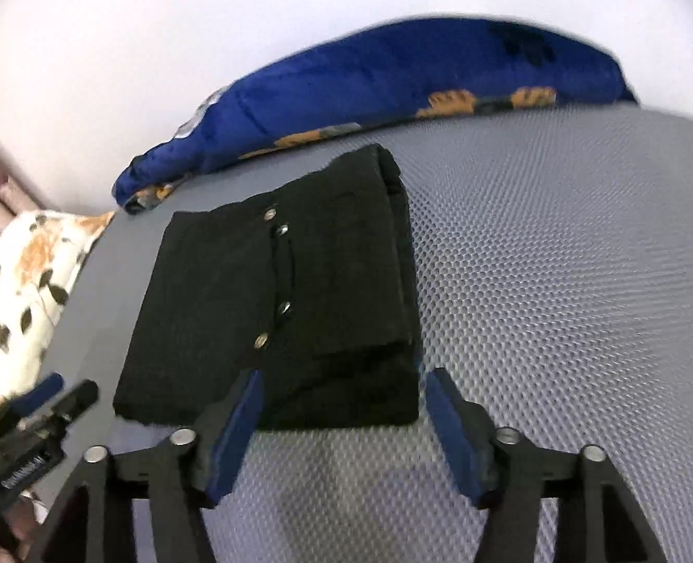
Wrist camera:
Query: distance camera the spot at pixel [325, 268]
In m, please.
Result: Depth: 0.197 meters.
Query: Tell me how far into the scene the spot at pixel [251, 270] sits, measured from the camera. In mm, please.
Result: Depth: 233 millimeters.
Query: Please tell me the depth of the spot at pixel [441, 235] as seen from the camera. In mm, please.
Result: 233 millimeters from the camera.
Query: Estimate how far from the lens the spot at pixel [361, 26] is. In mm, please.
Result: I'd estimate 319 millimeters.
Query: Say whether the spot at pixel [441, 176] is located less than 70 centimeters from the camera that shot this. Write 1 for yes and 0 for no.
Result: 1
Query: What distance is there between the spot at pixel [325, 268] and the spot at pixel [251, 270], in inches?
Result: Estimated: 2.7 inches.
